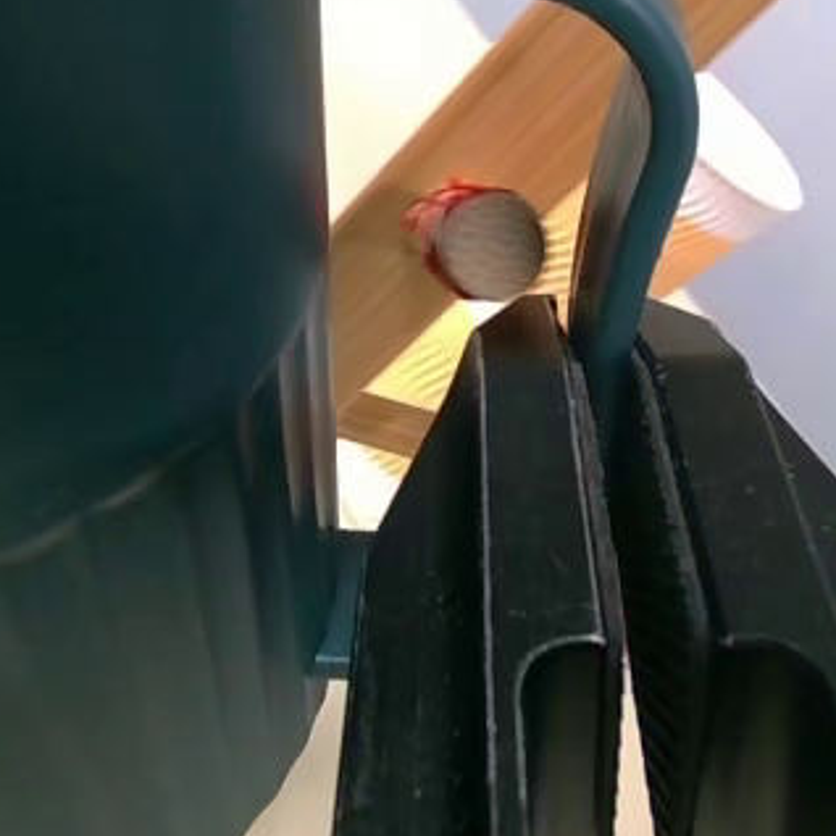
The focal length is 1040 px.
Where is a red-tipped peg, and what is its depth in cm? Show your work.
Position in the image: (469, 243)
Endpoints: (438, 280), (522, 196)
Size in pixels = √((522 − 438)² + (280 − 196)²) = 119 px
Real size ≈ 1.8 cm
Depth = focal length × real size ÷ size in pixels = 1040 × 1.8 ÷ 119 = 15.7 cm
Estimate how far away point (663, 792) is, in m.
0.069
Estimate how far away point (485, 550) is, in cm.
6.3
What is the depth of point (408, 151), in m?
0.159
